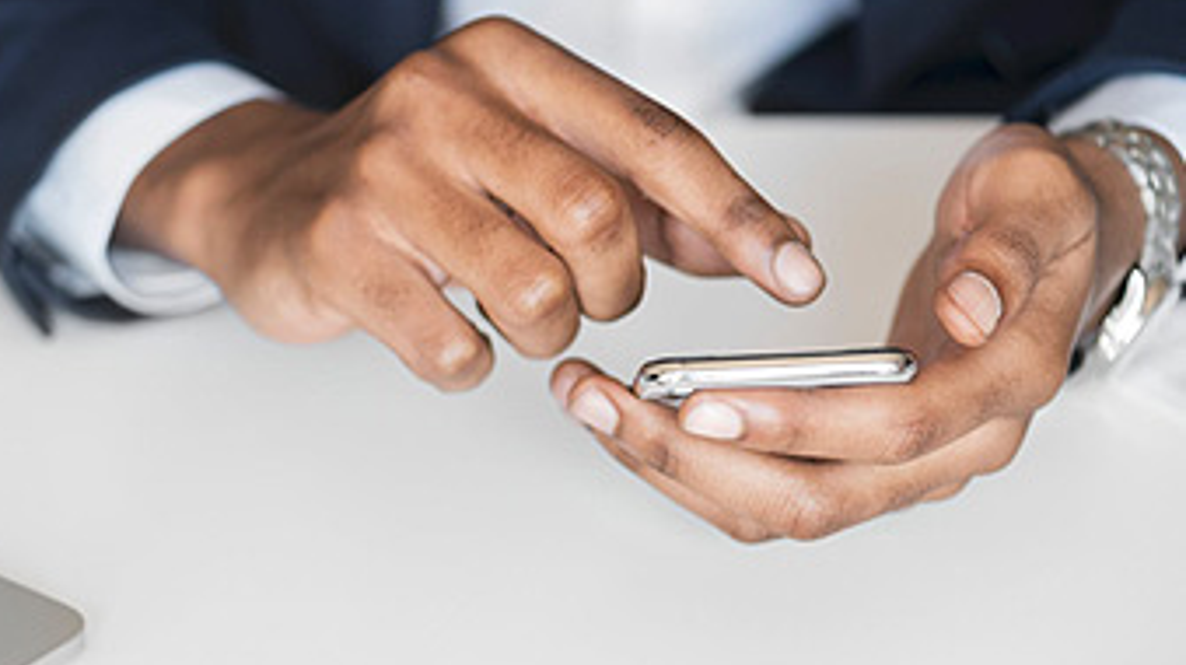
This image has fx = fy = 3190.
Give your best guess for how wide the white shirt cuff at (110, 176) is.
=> 7.5 centimeters
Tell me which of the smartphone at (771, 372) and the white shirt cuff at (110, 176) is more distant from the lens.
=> the white shirt cuff
